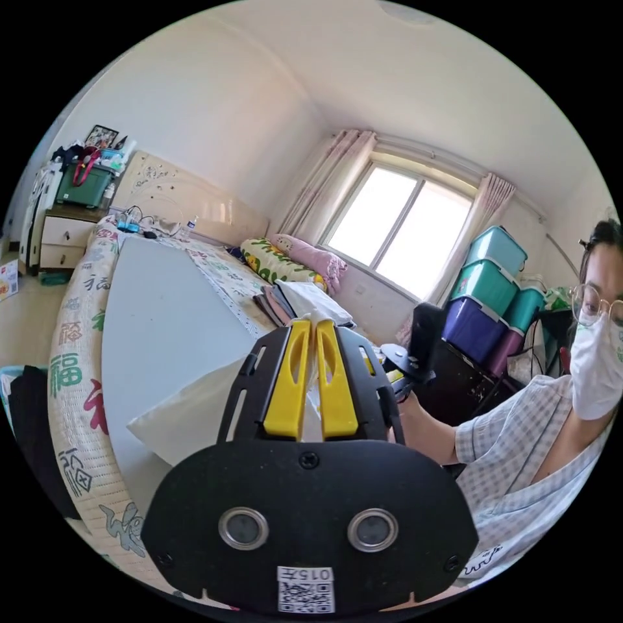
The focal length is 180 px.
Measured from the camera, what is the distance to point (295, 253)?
1.67 metres

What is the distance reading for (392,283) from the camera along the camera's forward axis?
179.4 centimetres

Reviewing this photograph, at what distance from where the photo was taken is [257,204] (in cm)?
211.1

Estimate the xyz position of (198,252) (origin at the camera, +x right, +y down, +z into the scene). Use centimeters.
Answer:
(-91.5, -51.6, 121.6)

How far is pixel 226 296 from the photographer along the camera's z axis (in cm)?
78.6

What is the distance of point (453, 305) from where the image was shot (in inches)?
46.99

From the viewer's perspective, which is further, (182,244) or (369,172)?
(369,172)

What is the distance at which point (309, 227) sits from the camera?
6.654 feet

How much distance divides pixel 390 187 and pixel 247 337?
253.5 centimetres

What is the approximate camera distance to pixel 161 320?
15.55 inches

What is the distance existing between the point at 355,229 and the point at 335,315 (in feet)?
5.75

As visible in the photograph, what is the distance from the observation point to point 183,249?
106.8 cm

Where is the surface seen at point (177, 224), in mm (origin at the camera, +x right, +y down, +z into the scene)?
(-1156, -783, 1163)

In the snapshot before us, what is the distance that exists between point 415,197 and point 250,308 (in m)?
2.31

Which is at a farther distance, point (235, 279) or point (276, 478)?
point (235, 279)

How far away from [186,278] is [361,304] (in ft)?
5.23

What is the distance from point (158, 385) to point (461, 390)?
150.0 centimetres

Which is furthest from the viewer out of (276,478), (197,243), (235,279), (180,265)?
(197,243)

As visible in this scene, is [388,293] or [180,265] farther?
[388,293]

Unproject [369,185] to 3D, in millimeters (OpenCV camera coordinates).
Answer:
(754, -1788, 2032)

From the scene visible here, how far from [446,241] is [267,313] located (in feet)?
6.69

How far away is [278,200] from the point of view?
7.604ft

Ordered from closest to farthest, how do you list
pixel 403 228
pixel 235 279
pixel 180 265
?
pixel 180 265, pixel 235 279, pixel 403 228
